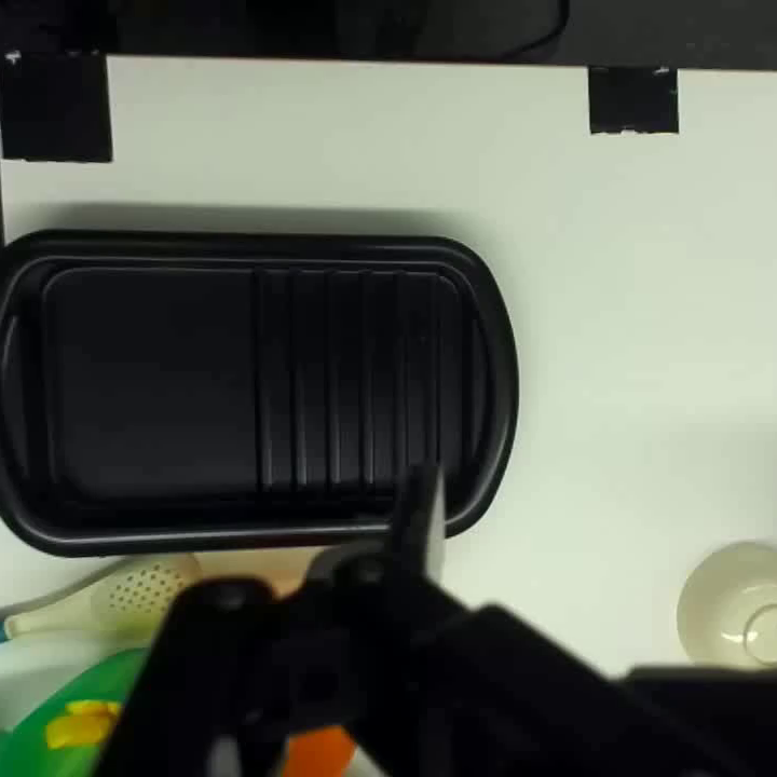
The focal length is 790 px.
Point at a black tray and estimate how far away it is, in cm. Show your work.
Location: (508, 378)
Opposite edges: (240, 234), (240, 548)
Apparent size = 548 - 234 = 314 px
True size ≈ 15.5 cm
Depth = focal length · true size / apparent size = 790 · 15.5 / 314 = 39.0 cm
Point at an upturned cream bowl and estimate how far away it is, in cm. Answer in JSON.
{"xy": [744, 605], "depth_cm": 44.0}
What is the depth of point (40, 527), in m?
0.37
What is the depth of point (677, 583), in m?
0.46
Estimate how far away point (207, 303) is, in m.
0.40
